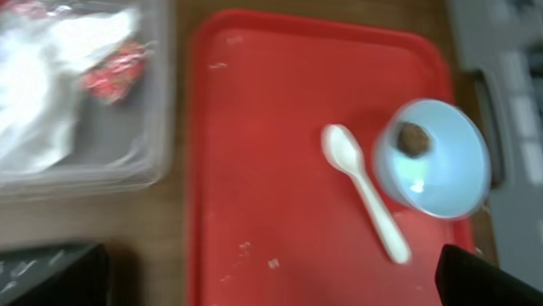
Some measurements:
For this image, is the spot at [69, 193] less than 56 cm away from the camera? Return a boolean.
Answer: true
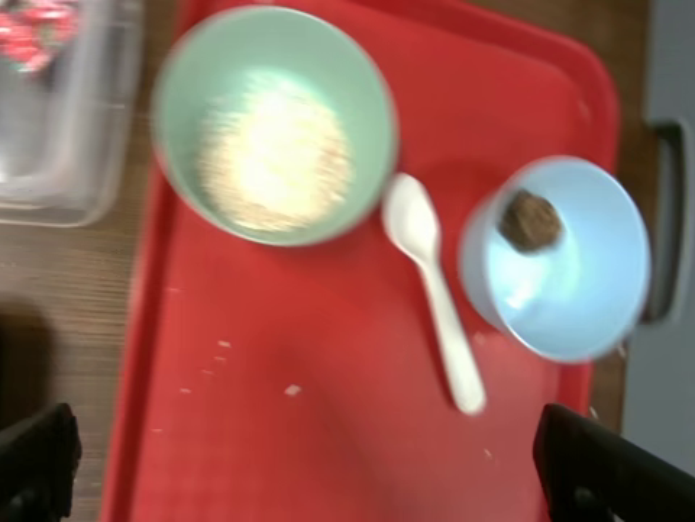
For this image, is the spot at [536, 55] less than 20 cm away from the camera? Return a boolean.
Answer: false
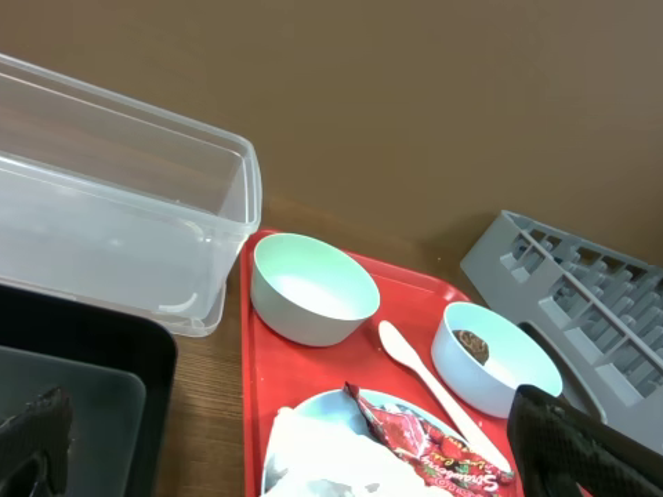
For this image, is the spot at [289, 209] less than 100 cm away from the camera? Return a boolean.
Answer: true
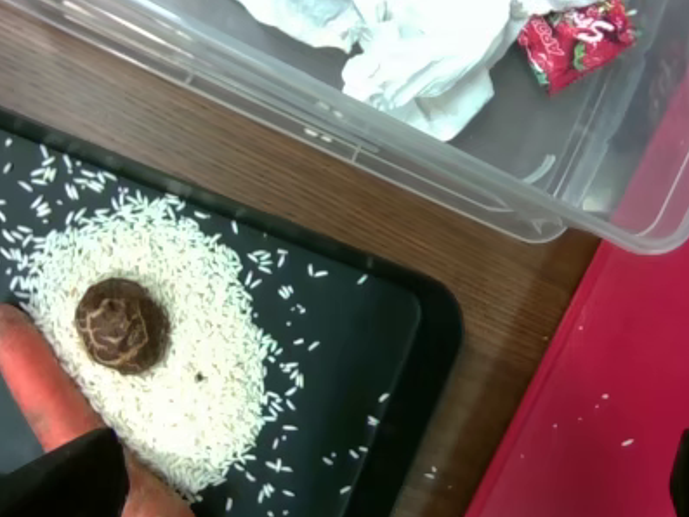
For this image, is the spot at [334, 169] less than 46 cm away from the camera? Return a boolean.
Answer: true
